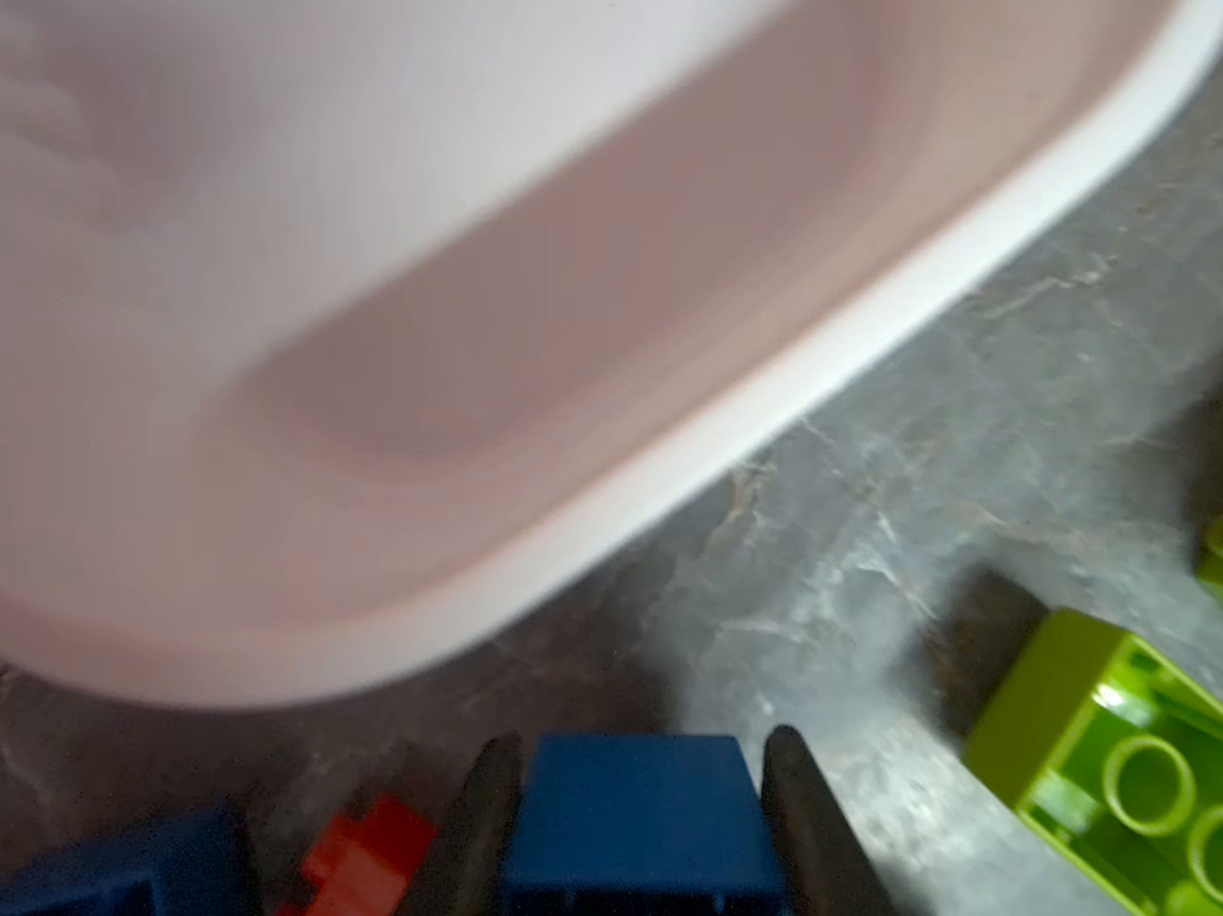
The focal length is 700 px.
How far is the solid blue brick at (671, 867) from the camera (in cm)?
7.5
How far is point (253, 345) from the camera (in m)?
0.125
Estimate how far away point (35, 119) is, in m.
0.120
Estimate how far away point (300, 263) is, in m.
0.128
